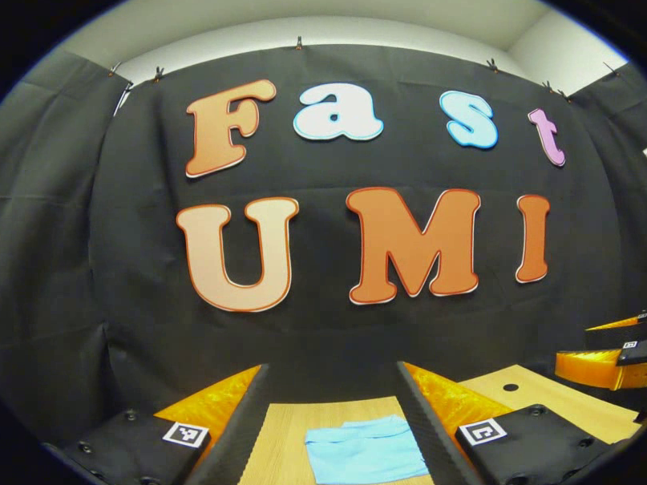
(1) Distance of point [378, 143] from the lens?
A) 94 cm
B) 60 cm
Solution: B
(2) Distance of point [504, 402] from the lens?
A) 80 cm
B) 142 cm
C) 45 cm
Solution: C
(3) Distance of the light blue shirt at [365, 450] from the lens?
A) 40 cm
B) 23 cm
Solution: A
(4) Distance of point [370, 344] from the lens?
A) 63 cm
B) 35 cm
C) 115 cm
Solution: A
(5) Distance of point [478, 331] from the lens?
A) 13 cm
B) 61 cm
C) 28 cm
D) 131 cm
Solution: B
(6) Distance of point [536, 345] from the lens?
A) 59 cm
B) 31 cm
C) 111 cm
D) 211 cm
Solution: A
